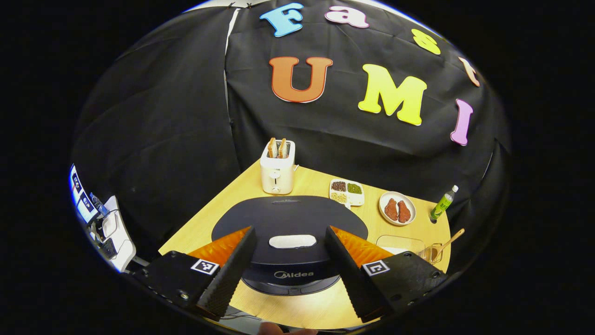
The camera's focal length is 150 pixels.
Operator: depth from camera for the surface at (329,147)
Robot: about 0.707 m
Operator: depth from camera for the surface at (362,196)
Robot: about 0.534 m
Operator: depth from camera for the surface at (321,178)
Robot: about 0.641 m
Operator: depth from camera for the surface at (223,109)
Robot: about 0.755 m
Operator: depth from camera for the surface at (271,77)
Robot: about 0.629 m
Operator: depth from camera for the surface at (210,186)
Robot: about 0.886 m
